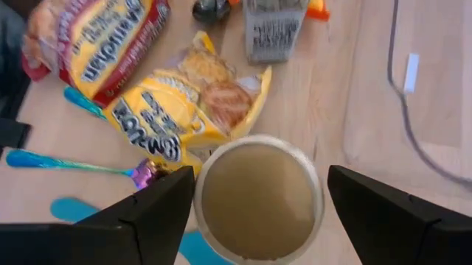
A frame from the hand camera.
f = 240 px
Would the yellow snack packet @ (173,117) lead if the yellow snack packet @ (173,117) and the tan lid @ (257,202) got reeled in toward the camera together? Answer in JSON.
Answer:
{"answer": "no"}
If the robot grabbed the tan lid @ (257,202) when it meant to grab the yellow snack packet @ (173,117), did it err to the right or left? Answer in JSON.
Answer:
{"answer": "right"}
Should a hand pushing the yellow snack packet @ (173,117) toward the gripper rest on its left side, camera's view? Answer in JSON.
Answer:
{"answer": "yes"}
